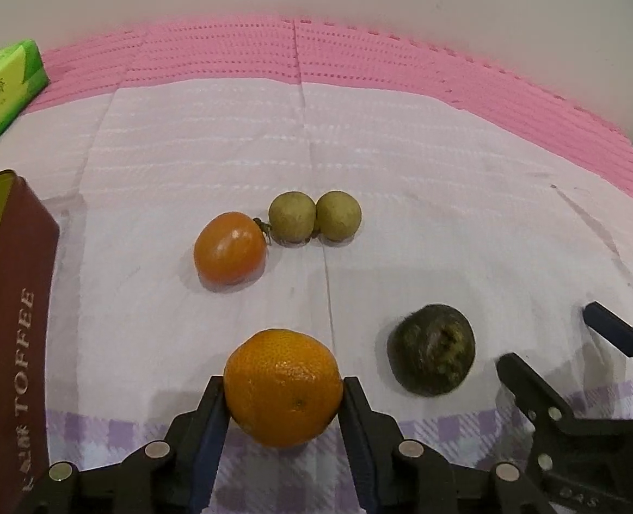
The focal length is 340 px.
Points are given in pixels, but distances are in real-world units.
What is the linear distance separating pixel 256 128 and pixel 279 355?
0.559 ft

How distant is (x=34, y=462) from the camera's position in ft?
0.284

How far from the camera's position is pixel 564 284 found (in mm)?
201

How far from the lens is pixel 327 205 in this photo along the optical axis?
16.7 cm

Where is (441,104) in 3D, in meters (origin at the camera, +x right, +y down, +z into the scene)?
(0.113, -0.140, 0.266)

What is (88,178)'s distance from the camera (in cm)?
17.8

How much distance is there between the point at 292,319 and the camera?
0.156 metres

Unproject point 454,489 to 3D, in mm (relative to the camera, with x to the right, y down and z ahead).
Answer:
(31, 47, 54)

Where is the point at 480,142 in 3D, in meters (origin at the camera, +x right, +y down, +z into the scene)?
(0.141, -0.102, 0.254)

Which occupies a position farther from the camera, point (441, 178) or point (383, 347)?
point (441, 178)

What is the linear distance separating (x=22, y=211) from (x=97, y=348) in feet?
0.267

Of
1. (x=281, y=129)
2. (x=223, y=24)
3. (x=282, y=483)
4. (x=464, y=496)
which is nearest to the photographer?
(x=464, y=496)

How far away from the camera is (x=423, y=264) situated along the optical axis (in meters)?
0.184

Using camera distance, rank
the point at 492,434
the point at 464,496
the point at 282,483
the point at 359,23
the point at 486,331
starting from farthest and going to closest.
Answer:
1. the point at 359,23
2. the point at 486,331
3. the point at 492,434
4. the point at 282,483
5. the point at 464,496

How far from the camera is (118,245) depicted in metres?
0.159

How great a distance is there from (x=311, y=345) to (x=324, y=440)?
0.058 metres

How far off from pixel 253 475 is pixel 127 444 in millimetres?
58

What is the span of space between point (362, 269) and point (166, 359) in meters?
0.107

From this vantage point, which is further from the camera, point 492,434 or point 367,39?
point 367,39

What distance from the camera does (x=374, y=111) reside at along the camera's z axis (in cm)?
24.6

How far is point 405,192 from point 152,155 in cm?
16.4

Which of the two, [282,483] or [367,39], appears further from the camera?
[367,39]

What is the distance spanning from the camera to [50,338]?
0.128m
